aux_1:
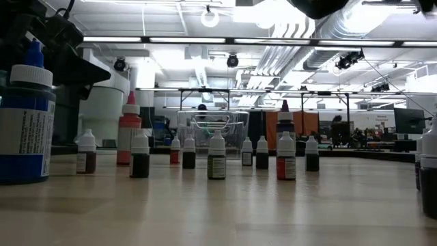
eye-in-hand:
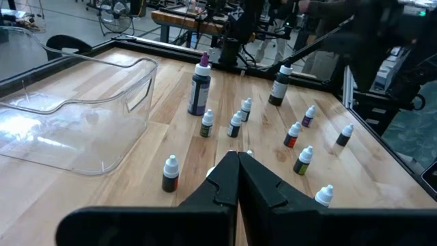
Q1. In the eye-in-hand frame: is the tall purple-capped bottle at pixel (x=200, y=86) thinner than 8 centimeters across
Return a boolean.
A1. True

